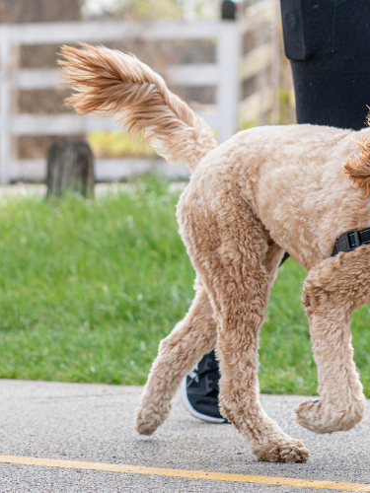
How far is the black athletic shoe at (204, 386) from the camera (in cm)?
702.3
